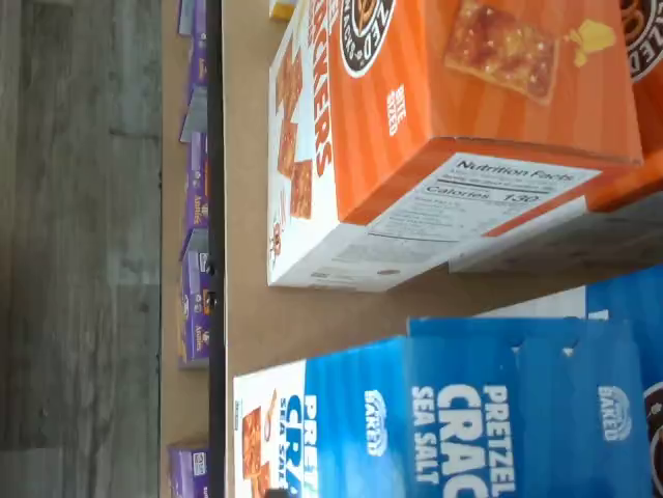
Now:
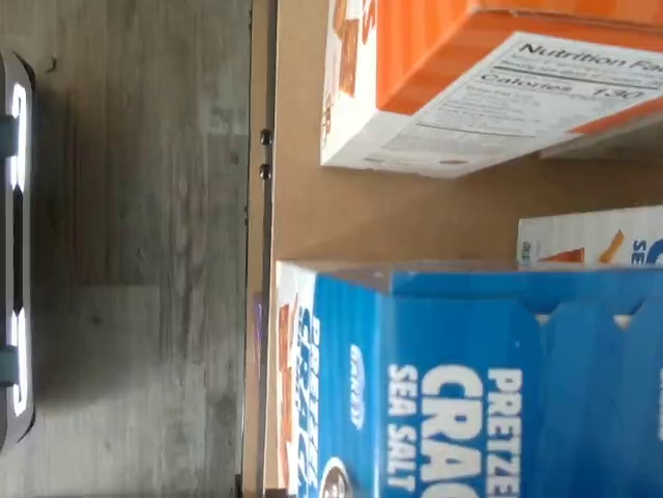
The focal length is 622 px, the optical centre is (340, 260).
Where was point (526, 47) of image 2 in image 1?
[462, 163]
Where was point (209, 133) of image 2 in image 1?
[118, 285]
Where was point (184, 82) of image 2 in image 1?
[94, 238]
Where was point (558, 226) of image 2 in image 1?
hidden
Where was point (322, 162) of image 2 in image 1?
[270, 282]
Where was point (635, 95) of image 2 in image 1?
[533, 199]
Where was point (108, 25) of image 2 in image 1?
[16, 187]
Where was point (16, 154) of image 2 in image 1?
out of view
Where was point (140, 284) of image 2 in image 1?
[41, 447]
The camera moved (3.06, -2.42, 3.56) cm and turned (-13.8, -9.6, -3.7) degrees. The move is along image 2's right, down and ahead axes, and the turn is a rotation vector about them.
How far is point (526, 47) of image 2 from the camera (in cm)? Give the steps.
Same point in image 1: (462, 163)
Lens distortion: small
With the camera's turn undone = (462, 163) rotated by (13.8, 9.6, 3.7) degrees = (601, 3)
Disparity in x = 601 - 526 = 75 px
Pixels from centre = 601 - 340 = 261 px
Depth = (focal length · move right - pixels from centre · move ahead) / disparity = (622 · 3.06 - 261 · 3.56) / 75 = (1903.32 - 929.16) / 75 = 974.16 / 75 = 13.0 cm
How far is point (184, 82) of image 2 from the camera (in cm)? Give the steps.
Same point in image 1: (94, 238)
Lens distortion: small
With the camera's turn undone = (94, 238) rotated by (13.8, 9.6, 3.7) degrees = (208, 76)
Disparity in x = 208 - 184 = 24 px
Pixels from centre = 208 - 340 = -132 px
Depth = (focal length · move right - pixels from centre · move ahead) / disparity = (622 · 3.06 - (-132) · 3.56) / 24 = (1903.32 - (-469.92)) / 24 = 2373.24 / 24 = 98.9 cm
